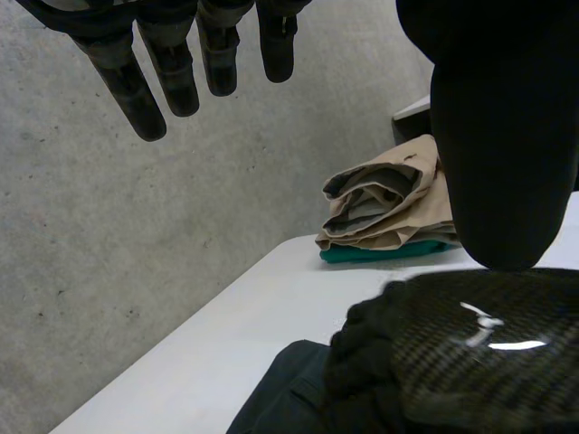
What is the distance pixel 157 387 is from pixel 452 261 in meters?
0.456

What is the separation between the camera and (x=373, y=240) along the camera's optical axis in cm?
56.0

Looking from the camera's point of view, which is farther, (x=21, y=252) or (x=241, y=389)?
(x=21, y=252)

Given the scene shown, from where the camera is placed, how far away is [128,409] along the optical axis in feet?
1.573

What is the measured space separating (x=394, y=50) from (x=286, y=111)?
3.602 feet

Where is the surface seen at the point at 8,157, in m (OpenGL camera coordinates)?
(-0.413, 0.091, -0.515)

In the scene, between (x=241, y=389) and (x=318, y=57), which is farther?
(x=318, y=57)

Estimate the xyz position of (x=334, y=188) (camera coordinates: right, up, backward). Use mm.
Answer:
(69, 50, -559)

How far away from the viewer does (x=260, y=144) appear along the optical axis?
938 millimetres

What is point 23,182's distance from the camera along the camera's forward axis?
1.720 ft

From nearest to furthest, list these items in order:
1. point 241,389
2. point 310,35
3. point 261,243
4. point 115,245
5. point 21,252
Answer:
1. point 241,389
2. point 21,252
3. point 115,245
4. point 261,243
5. point 310,35

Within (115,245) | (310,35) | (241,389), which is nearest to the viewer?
(241,389)

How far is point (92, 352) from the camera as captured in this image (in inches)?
22.16

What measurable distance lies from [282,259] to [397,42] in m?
1.586

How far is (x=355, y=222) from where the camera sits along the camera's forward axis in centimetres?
57.3

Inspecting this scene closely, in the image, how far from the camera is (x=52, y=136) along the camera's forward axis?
0.563 meters

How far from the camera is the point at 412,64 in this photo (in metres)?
2.002

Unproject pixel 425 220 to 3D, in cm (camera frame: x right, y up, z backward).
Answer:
(18.9, 0.0, -49.5)

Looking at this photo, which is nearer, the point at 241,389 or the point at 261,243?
the point at 241,389

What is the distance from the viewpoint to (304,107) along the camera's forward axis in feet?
3.666

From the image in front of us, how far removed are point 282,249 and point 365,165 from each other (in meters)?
0.412

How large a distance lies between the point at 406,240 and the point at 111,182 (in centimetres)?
50.6

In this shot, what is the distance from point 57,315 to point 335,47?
1.239 m
